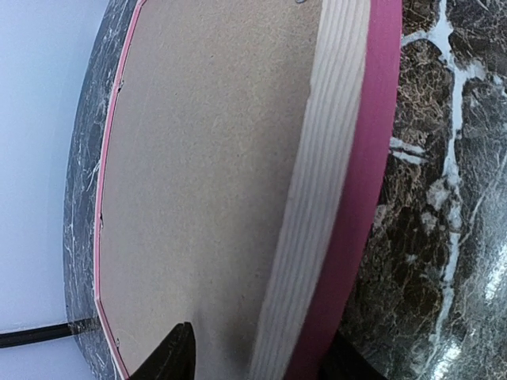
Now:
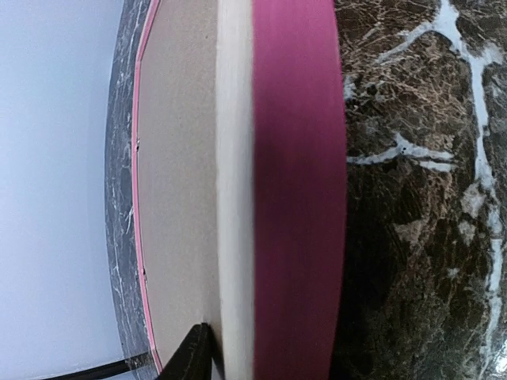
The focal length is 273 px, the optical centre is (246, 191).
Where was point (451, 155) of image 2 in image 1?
[423, 150]
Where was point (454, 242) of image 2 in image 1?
[415, 230]
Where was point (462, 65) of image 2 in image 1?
[447, 74]
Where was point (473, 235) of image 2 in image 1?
[434, 226]
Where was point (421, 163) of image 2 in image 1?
[394, 153]
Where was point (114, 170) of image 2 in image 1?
[84, 125]
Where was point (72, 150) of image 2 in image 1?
[45, 100]
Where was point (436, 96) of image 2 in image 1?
[417, 96]
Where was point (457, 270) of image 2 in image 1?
[415, 257]
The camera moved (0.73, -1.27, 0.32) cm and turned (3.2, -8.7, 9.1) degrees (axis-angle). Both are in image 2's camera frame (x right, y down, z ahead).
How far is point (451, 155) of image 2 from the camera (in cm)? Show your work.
Same point in image 1: (423, 150)
Lens distortion: too large to triangulate
Estimated depth: about 9.6 cm
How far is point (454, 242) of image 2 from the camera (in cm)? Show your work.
Same point in image 1: (415, 230)
Lens distortion: too large to triangulate
Estimated depth: about 9.6 cm
